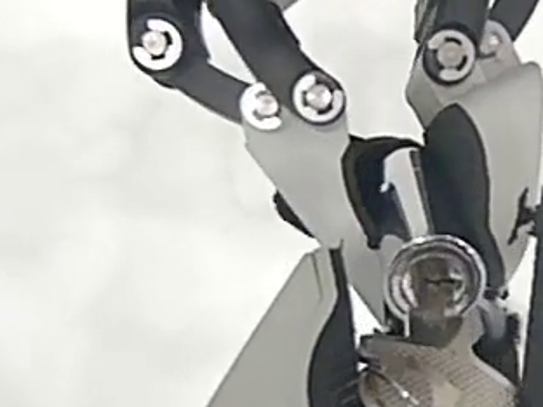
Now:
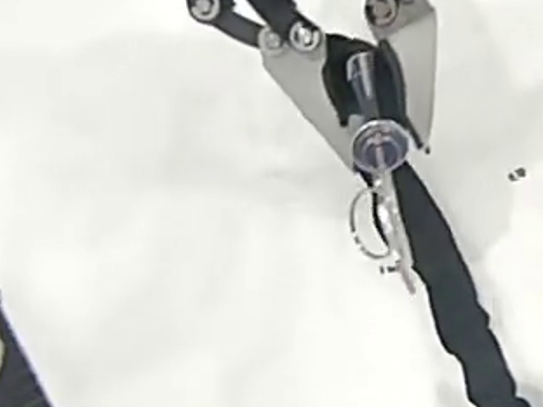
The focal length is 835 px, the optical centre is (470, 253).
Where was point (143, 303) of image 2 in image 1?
[89, 314]
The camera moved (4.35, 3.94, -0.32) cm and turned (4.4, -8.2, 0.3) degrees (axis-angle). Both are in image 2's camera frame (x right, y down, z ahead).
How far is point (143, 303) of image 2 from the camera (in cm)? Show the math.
Match in image 1: (89, 314)
Lens distortion: small
Without the rotation = (89, 314) rotated by (-4.4, 8.2, -0.3) degrees = (223, 376)
Parallax in x = 223 - 143 = 80 px
Pixels from centre = 223 - 470 = -247 px
Depth = (focal length * move right - pixels from centre * move ahead) / parallax = (835 * 4.35 - (-247) * (-0.32)) / 80 = (3632.25 - 79.04) / 80 = 3553.21 / 80 = 44.4 cm
